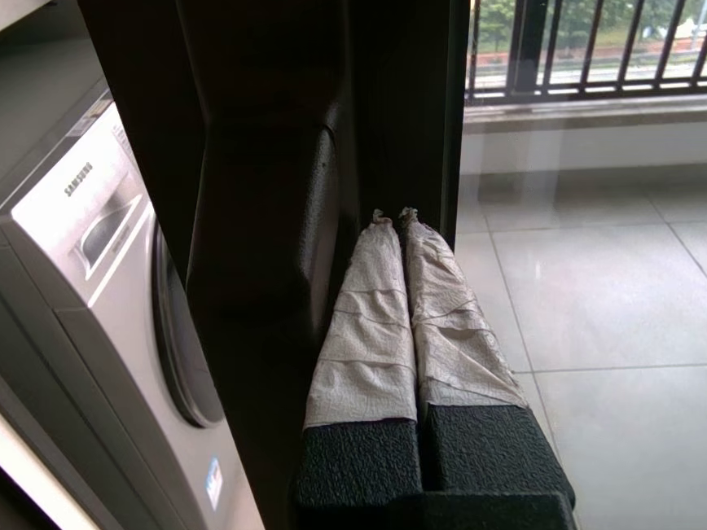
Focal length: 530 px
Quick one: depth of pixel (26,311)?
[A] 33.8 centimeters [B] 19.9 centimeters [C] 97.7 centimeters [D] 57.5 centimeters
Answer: D
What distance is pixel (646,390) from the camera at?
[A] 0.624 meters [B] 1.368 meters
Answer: B
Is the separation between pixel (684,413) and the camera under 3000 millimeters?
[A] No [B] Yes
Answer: B
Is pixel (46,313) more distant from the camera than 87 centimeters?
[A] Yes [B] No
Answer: B
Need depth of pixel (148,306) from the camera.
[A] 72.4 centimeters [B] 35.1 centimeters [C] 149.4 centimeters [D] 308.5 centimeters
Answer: A
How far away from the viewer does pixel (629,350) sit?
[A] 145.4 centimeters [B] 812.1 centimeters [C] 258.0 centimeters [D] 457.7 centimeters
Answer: A
